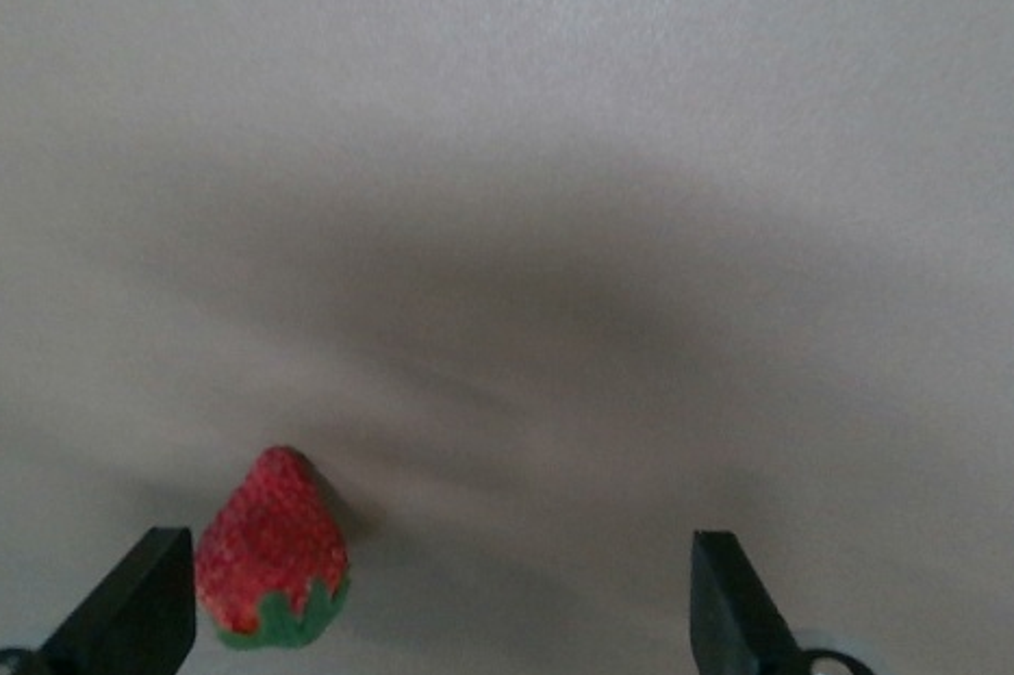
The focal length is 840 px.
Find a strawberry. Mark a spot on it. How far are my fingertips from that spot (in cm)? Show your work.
Where the fingertips would meet: pixel (444, 548), depth: about 16.4 cm
Strawberry: pixel (272, 552), depth: about 16.7 cm
Ahead = object depth - fingertip depth = 16.7 - 16.4 = 0.3 cm
Right of the fingertips: about -3.4 cm
Down from the fingertips: about 0.2 cm
Distance = sqrt(ahead^2 + right^2 + down^2) = sqrt(0.3^2 + (-3.4)^2 + 0.2^2) = 3.4 cm
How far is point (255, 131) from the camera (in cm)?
17.3
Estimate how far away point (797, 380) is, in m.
0.176
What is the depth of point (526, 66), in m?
0.168
